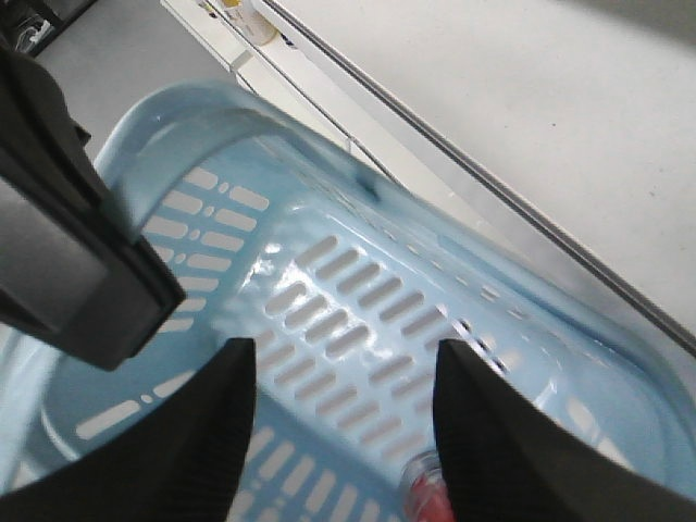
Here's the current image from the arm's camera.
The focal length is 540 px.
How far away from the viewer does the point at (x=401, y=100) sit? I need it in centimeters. 42.6 cm
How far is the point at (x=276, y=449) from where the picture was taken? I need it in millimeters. 349 mm
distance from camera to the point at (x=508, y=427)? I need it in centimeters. 8.2 cm
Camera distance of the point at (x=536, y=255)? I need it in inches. 12.2 in
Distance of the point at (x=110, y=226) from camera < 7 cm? no
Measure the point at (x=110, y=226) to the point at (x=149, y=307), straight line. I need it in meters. 0.020 m
